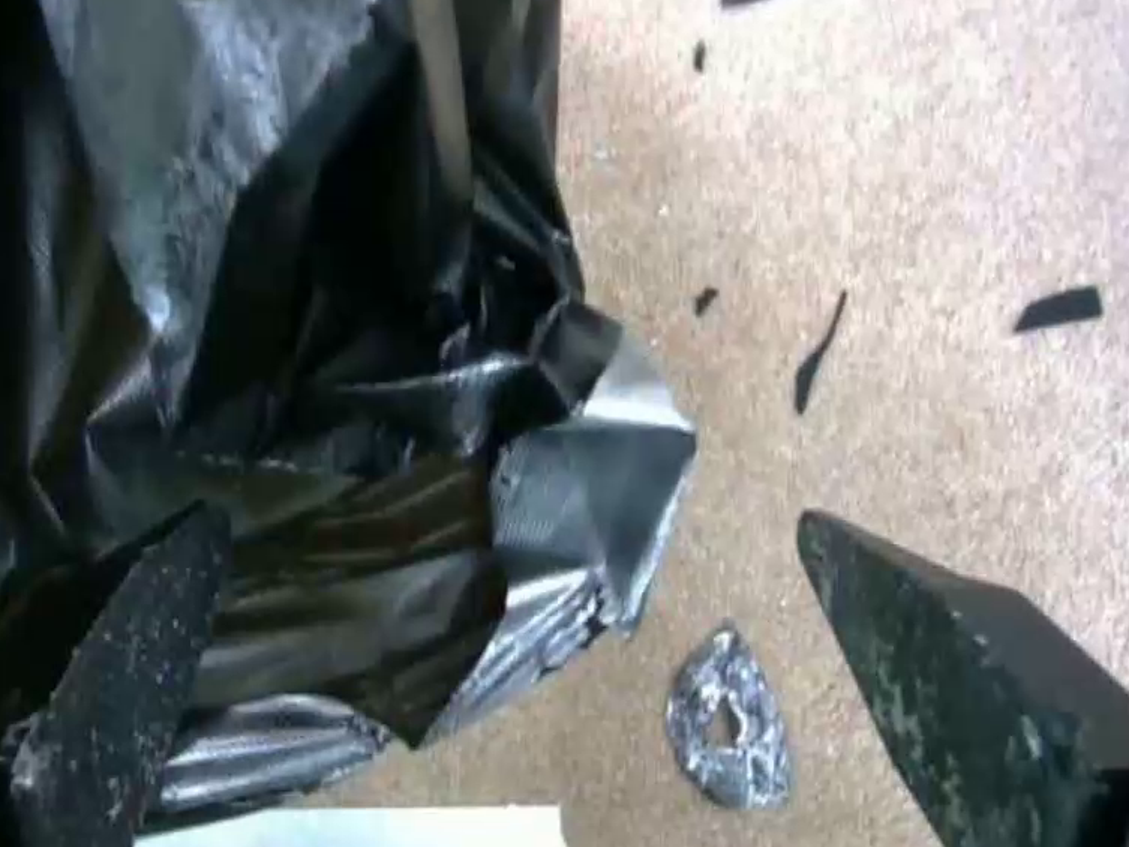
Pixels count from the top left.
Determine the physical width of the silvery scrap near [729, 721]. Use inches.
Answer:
Close to 2.2in.
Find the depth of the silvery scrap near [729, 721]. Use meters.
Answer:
Roughly 0.373m from the viewpoint.
